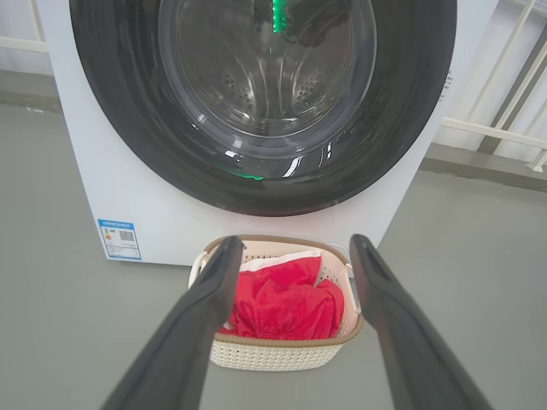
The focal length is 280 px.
door position in the image	(414,113)
more remote of point (358,156) and point (80,271)	point (80,271)
point (544,341) observed depth (centimeters)	65.6
basket visible	yep
